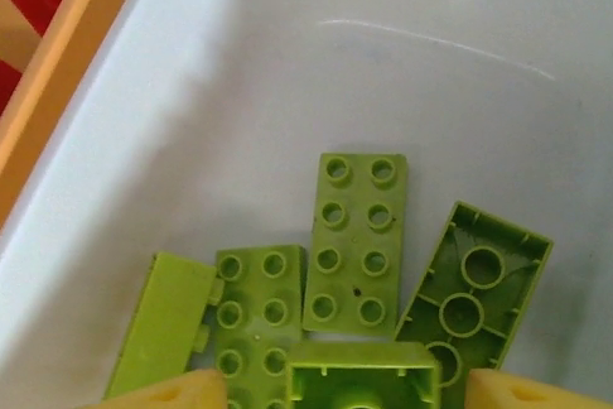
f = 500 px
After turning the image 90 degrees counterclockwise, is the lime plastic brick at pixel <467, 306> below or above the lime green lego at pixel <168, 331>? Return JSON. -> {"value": "above"}
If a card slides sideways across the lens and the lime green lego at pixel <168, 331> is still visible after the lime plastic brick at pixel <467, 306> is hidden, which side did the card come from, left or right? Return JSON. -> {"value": "right"}
